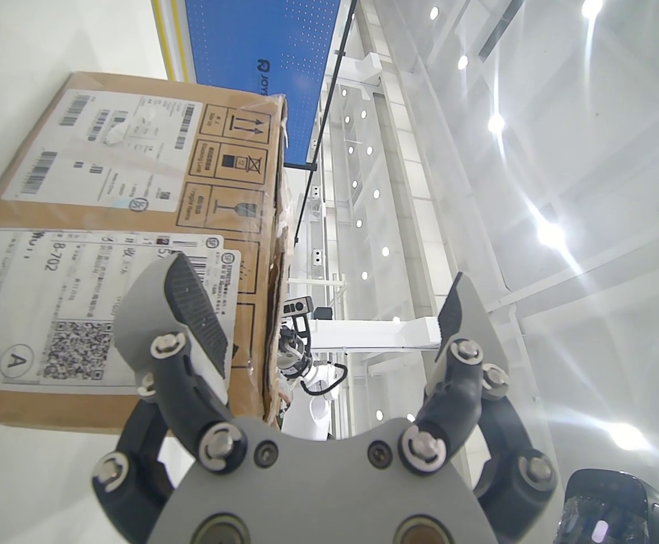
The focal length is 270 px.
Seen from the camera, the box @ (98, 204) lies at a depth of 15 cm.
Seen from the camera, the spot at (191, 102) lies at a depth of 19 cm.
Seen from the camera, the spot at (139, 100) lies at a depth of 18 cm.
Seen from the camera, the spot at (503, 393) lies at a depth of 8 cm.
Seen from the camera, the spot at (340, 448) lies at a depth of 6 cm.
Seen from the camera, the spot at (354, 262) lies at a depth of 749 cm.
